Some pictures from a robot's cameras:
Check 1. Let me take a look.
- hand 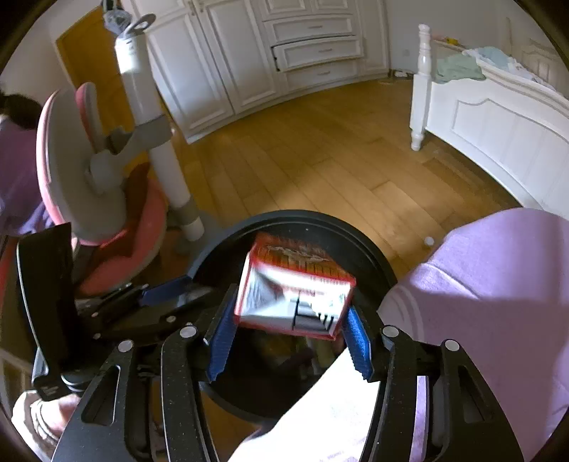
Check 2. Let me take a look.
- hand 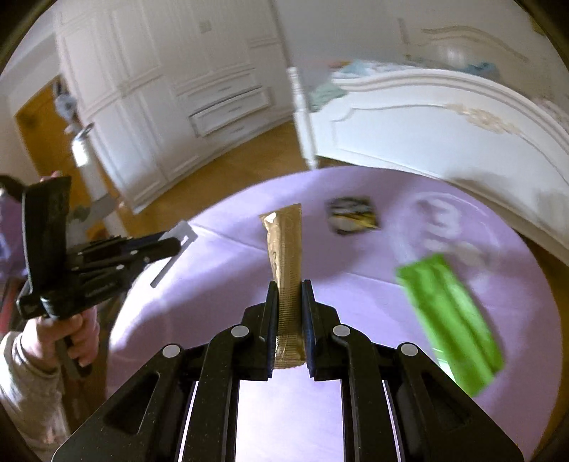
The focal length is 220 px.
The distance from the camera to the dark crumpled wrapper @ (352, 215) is 27 centimeters.
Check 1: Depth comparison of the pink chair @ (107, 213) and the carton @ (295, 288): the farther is the pink chair.
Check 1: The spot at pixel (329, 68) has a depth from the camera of 150 centimeters.
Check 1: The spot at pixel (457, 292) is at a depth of 10 centimeters.
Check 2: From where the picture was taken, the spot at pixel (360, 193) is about 29 centimeters away.
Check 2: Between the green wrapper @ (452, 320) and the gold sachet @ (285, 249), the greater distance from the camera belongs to the green wrapper.
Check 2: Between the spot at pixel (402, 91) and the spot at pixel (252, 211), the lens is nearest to the spot at pixel (252, 211).
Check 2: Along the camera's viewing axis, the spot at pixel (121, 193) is 150 centimeters out.
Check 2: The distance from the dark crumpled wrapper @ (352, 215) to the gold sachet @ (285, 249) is 18 centimeters.
